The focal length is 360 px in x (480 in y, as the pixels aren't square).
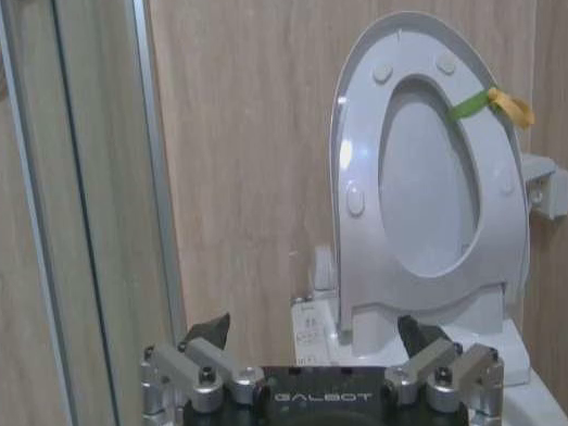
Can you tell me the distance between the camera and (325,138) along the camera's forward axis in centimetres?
100.5

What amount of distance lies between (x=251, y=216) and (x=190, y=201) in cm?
17.4

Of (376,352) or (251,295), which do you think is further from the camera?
(251,295)

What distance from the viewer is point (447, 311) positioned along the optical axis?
72.3 centimetres

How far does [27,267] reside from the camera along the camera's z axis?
1002 millimetres

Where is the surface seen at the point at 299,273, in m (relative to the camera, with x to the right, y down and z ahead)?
(0.044, 0.134, 1.051)

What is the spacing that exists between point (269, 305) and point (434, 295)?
0.507 m

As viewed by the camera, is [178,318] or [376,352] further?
[178,318]

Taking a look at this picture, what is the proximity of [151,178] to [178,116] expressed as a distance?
147mm

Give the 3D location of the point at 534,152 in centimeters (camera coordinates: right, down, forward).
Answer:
(75.6, -13.7, 102.1)

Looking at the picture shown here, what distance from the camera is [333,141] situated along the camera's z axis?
2.320ft

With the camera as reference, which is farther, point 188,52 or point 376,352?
point 188,52

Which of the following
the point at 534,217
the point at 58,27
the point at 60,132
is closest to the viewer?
the point at 58,27

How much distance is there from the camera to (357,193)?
0.669 metres

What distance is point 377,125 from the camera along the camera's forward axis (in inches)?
27.01

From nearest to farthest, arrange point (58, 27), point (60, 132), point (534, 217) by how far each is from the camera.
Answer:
point (58, 27) < point (60, 132) < point (534, 217)

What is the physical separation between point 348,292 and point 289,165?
15.88 inches

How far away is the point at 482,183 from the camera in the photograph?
0.671 metres

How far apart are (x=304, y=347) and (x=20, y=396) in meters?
0.883

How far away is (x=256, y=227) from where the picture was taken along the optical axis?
3.380 feet

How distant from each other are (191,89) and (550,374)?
1232 millimetres

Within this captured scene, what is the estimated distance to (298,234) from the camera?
104.0 cm

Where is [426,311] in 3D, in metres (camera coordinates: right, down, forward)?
(0.294, 0.152, 0.715)
